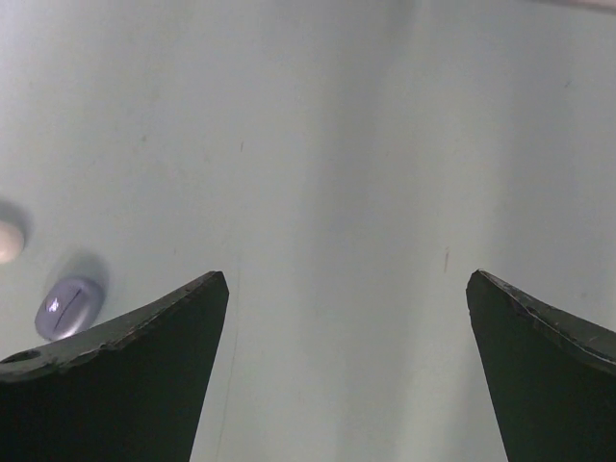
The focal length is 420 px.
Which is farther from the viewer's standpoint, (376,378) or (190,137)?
(190,137)

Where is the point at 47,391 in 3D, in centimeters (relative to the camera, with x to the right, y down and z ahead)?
(-3.8, 2.4, 6.5)

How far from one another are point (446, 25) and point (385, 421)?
0.42 metres

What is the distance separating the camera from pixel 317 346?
0.40 metres

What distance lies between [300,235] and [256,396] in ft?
0.52

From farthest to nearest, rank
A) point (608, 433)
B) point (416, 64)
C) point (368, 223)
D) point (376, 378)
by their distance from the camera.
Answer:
1. point (416, 64)
2. point (368, 223)
3. point (376, 378)
4. point (608, 433)

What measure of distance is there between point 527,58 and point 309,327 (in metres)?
0.38

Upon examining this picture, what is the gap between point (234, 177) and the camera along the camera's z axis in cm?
43.9

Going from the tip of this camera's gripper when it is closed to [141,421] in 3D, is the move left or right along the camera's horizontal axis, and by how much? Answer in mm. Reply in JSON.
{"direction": "left", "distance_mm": 50}

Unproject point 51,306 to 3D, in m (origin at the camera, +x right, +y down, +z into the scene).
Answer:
(-0.250, 0.074, 0.428)

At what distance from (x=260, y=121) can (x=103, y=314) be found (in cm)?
24.9

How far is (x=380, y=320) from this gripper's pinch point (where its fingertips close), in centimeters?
26.4

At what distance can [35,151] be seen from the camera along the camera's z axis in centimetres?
46.5

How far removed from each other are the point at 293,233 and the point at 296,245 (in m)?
0.01

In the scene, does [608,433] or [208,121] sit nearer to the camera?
[608,433]

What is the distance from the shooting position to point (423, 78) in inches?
17.43

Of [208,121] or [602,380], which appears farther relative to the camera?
[208,121]

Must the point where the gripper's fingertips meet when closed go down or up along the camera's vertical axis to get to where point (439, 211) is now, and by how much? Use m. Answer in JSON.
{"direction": "up", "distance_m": 0.038}

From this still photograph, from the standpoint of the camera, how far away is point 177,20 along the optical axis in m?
0.48

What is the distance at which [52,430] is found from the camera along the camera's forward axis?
0.07 metres

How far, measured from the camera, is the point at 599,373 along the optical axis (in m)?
0.07

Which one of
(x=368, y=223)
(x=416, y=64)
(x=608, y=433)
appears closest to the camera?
(x=608, y=433)

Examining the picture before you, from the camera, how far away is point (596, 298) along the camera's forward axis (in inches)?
14.97

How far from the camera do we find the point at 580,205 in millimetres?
399

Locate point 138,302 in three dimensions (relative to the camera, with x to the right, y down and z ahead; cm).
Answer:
(-16.5, 7.0, 42.2)

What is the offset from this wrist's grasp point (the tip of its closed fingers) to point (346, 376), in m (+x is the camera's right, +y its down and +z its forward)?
(0.023, 0.120, 0.241)

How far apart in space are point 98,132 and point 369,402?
395 mm
